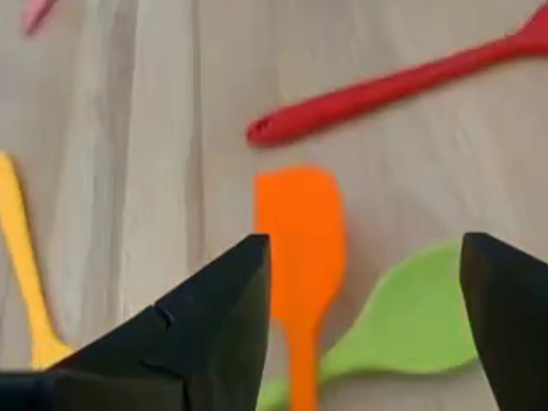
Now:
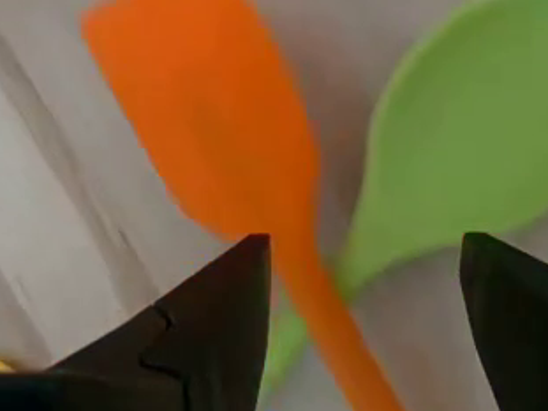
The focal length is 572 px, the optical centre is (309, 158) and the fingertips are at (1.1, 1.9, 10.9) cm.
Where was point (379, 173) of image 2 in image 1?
[369, 314]
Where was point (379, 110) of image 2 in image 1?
[381, 281]
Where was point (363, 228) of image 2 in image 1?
[348, 339]
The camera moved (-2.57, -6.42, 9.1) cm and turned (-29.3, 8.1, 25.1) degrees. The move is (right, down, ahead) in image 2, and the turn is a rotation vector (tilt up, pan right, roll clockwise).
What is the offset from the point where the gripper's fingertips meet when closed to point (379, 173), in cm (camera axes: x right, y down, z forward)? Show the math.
In image 1: (369, 314)
Lens distortion: small
With the camera's turn undone = (369, 314) rotated by (29.3, -8.1, -25.1) degrees = (284, 1)
Disparity in y = 1 − 173 = -172 px
Pixels from centre = 1 − 158 = -157 px
Depth = (focal length × move down − pixels from centre × move ahead) ÷ disparity = (572 × (-6.42) − (-157) × 9.1) ÷ (-172) = (-3672.24 − (-1428.7)) ÷ (-172) = -2243.54 ÷ (-172) = 13.0 cm
Right of the camera = (x − centre x) × depth ÷ focal length = (379 − 309) × 13.0 ÷ 572 = 1.6 cm
Down from the camera = (y − centre y) × depth ÷ focal length = (173 − 158) × 13.0 ÷ 572 = 0.3 cm
From the fingertips = (right, down, depth) − fingertips = (1.6, 0.3, 13.0) − (1.1, 1.9, 10.9) = (0.5, -1.6, 2.1) cm
Is that point where the fingertips would close? no
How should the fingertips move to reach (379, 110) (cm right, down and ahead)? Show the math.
In image 1: (381, 281)
Lens distortion: small
With the camera's turn undone = (381, 281) rotated by (29.3, -8.1, -25.1) degrees = (282, -35)
Disparity in y = -35 − 110 = -145 px
Pixels from centre = -35 − 158 = -193 px
Depth = (focal length × move down − pixels from centre × move ahead) ÷ disparity = (572 × (-6.42) − (-193) × 9.1) ÷ (-145) = (-3672.24 − (-1756.3)) ÷ (-145) = -1915.94 ÷ (-145) = 13.2 cm
Right of the camera = (x − centre x) × depth ÷ focal length = (379 − 309) × 13.2 ÷ 572 = 1.6 cm
Down from the camera = (y − centre y) × depth ÷ focal length = (110 − 158) × 13.2 ÷ 572 = -1.1 cm
From the fingertips = (right, down, depth) − fingertips = (1.6, -1.1, 13.2) − (1.1, 1.9, 10.9) = (0.5, -3.0, 2.3) cm
Is that point where the fingertips would close? no
